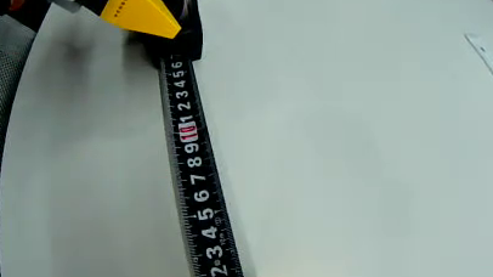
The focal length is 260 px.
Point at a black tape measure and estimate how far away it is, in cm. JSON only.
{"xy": [210, 247], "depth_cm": 12.0}
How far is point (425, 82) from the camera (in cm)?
17.9
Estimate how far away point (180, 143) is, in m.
0.14
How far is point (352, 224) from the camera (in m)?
0.14
